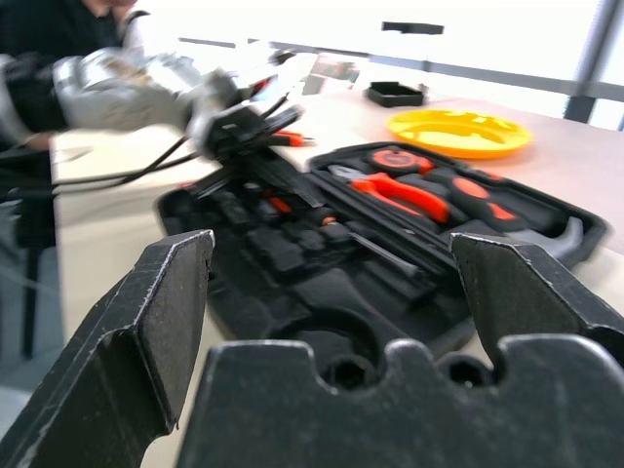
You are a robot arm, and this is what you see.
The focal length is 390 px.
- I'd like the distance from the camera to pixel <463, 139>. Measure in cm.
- 55.6 cm
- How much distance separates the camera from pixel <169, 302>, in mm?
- 70 mm
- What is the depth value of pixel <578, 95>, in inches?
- 31.8 in
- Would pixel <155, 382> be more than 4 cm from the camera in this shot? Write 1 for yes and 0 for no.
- 1
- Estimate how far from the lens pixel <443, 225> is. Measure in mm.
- 306 mm
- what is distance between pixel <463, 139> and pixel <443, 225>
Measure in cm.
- 30.5 cm
